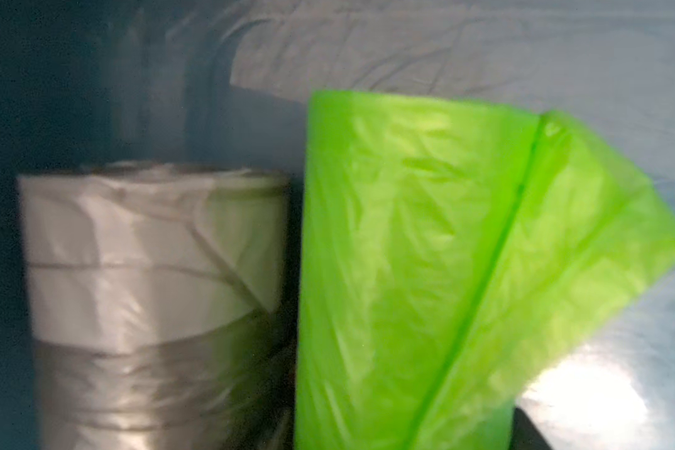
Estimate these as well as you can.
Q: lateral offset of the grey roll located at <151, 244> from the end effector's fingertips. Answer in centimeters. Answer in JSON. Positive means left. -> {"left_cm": 4.0}
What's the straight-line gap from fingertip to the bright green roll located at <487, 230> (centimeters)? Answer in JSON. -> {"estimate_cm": 5.6}
